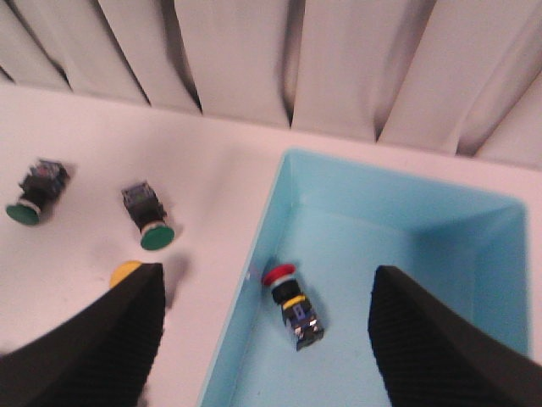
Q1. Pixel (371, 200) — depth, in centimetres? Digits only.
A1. 45.9

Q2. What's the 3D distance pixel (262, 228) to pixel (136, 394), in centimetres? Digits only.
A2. 30.4

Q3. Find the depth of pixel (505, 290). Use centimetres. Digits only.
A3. 38.2

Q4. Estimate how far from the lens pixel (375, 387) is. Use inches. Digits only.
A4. 16.2

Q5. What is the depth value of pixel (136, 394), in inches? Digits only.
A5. 3.8

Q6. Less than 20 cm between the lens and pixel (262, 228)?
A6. Nope

